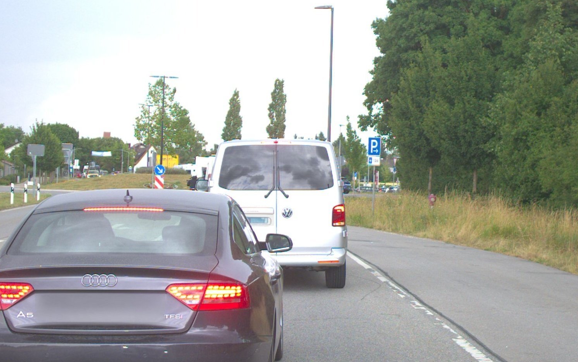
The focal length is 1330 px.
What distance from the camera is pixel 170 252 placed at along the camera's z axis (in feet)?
23.4

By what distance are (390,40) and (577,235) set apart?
50231mm

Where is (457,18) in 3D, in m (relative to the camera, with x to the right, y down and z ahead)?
(8.71, -8.33, 69.09)

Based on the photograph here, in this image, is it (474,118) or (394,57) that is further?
(394,57)

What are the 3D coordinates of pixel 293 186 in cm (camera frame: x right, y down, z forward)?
(5, 7, 1680)

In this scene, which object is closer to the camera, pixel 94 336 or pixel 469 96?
pixel 94 336

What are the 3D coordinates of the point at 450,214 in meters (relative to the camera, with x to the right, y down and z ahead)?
(4.85, 1.00, 39.83)

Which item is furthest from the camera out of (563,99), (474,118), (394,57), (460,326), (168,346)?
(394,57)

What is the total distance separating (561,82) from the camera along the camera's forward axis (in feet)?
139

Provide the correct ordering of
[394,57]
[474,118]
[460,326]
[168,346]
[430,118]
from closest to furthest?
1. [168,346]
2. [460,326]
3. [474,118]
4. [430,118]
5. [394,57]

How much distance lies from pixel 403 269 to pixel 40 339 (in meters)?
14.7

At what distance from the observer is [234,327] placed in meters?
7.04

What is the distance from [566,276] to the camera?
22.0m

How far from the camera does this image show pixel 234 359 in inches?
276

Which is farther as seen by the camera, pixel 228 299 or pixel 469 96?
pixel 469 96

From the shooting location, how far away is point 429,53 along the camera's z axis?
6963 centimetres

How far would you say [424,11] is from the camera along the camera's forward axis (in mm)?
70152

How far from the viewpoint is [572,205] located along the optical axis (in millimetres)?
35271

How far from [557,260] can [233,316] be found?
2030cm

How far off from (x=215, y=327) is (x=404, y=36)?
64839mm

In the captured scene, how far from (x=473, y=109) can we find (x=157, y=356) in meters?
44.6

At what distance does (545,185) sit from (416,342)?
99.2ft

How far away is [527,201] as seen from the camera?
41415 mm
